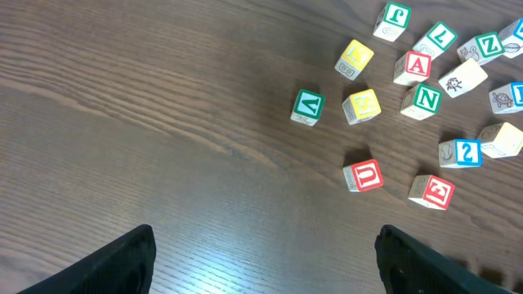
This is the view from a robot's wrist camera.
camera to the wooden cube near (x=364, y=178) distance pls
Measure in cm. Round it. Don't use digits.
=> twenty-nine centimetres
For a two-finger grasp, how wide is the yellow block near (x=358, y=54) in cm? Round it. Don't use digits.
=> three centimetres
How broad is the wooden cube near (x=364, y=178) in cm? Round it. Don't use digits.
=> four centimetres
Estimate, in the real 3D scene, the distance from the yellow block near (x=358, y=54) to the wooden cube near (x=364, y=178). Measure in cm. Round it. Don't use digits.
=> fifteen centimetres
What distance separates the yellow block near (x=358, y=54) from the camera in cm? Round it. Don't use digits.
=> thirty-one centimetres
